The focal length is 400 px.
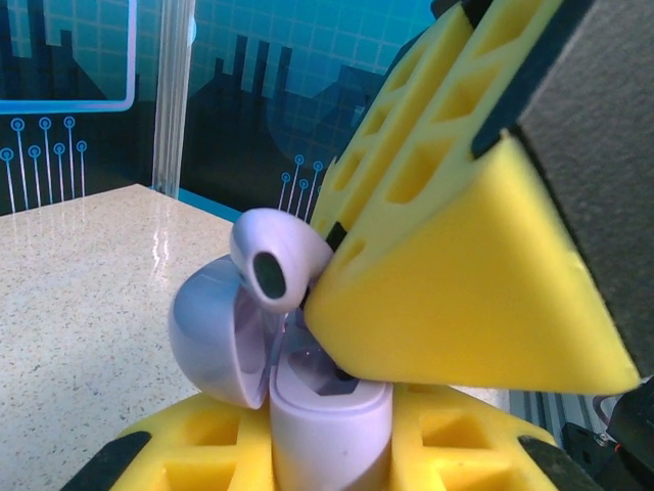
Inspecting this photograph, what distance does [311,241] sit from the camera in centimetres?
6.3

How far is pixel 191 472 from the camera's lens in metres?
0.058

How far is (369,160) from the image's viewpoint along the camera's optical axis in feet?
0.239

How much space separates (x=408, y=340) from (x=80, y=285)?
0.505 m

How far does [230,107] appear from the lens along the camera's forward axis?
0.719 m

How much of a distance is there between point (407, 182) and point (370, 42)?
61.7 cm

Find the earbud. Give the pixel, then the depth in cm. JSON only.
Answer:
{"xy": [271, 258], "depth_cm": 5.7}

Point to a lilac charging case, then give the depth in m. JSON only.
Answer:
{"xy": [329, 414], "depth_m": 0.059}

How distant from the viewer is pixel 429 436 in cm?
6.8

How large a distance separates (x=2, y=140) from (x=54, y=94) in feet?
0.313

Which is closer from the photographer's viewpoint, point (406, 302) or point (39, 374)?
point (406, 302)

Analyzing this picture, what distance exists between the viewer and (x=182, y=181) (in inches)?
32.11

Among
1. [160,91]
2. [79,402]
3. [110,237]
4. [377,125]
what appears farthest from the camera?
[160,91]

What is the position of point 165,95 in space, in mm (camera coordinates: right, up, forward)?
(-297, 274, 726)

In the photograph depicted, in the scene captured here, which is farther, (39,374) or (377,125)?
(39,374)

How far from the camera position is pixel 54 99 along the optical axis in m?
0.565

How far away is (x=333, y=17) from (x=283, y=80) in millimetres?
125

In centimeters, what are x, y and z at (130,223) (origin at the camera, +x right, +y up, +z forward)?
(-30.8, 3.4, 62.0)

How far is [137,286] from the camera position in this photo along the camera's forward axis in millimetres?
483
